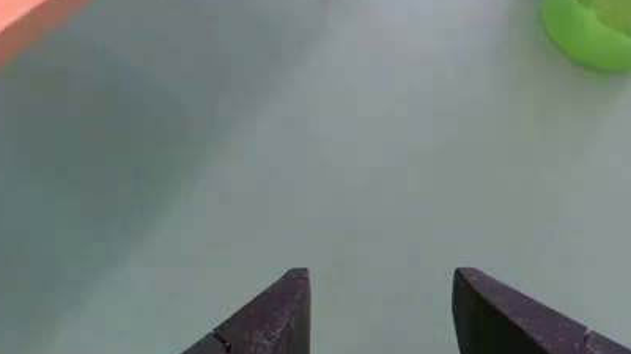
Q: What's the camera depth reading for the green bowl at pixel 616,2? Report lengths in m.
A: 0.455m
Q: How far off is pixel 263,156 from whoever took this picture? Report lengths in m.
A: 0.330m
Q: Is distance camera to pixel 391,246 smaller than 0.75m?
A: Yep
